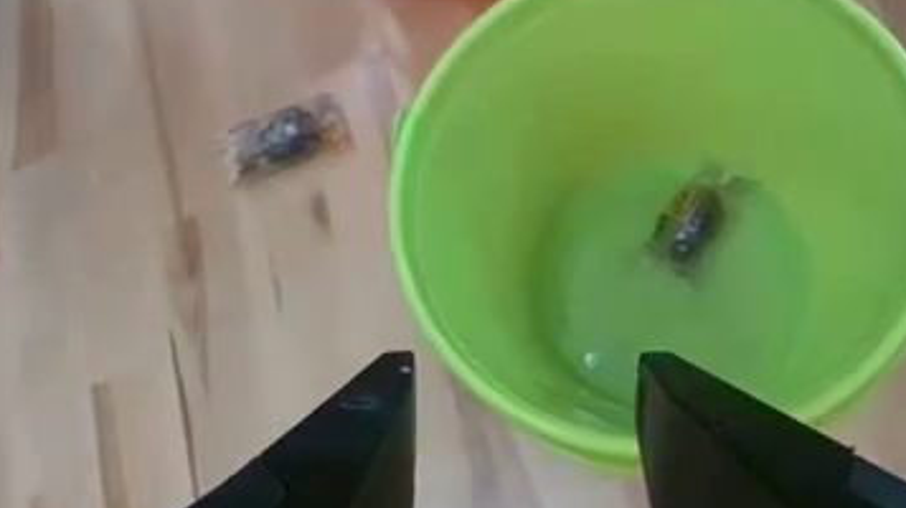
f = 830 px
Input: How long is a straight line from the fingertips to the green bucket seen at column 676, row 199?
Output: 23.1 centimeters
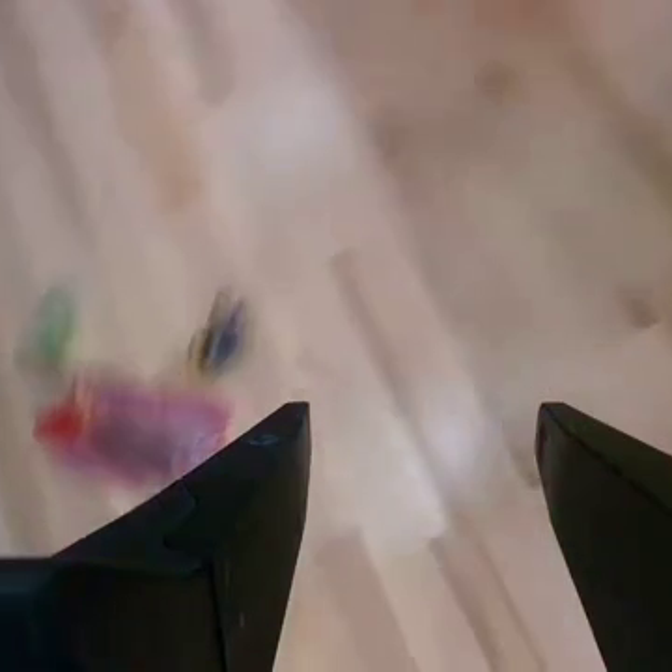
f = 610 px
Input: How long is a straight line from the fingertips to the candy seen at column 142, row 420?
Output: 28.7 centimeters
